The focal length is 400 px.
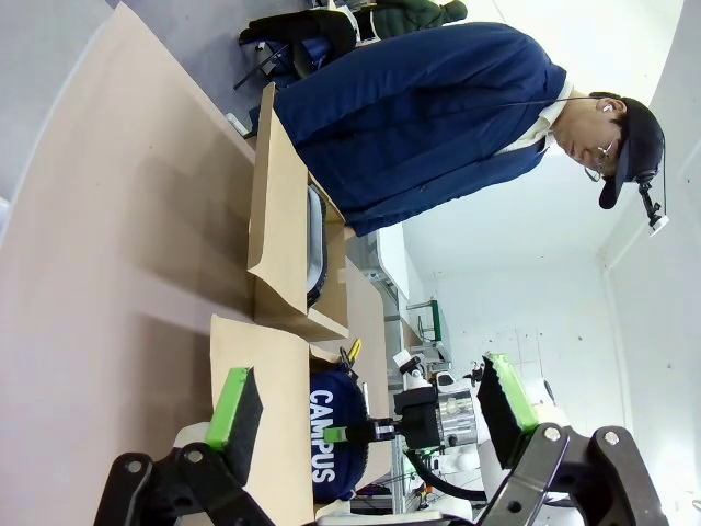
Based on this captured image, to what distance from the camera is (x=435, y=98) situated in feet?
2.197

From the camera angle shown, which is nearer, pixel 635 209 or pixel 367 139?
pixel 367 139

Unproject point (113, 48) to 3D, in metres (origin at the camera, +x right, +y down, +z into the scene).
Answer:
(-0.258, -0.239, 0.330)

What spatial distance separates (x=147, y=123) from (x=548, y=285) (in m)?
4.077

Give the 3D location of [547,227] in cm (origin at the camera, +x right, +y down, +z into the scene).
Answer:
(189.7, -39.9, 349.8)

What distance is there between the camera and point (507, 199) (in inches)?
130.19

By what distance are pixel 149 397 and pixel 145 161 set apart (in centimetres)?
24.7

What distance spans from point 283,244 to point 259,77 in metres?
2.335

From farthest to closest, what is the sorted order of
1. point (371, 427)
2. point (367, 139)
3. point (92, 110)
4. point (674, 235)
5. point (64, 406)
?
1. point (674, 235)
2. point (367, 139)
3. point (371, 427)
4. point (92, 110)
5. point (64, 406)

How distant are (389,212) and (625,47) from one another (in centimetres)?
264.6

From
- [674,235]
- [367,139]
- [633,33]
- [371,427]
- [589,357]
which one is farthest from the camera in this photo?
[589,357]

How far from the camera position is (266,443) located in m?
0.377

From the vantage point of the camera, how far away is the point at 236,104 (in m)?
2.076

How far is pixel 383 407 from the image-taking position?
3.808 ft

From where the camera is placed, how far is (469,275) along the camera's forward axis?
13.698ft

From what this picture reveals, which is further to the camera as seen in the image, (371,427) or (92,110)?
(371,427)

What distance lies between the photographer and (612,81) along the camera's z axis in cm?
229.6

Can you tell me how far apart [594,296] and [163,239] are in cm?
408.9

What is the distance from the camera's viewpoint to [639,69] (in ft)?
6.952

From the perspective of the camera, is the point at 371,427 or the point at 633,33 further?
the point at 633,33

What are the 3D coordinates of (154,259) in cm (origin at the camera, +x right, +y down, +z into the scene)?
(-20.6, -1.0, 38.6)

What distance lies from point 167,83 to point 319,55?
205.6 cm

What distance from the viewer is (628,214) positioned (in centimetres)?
299.1
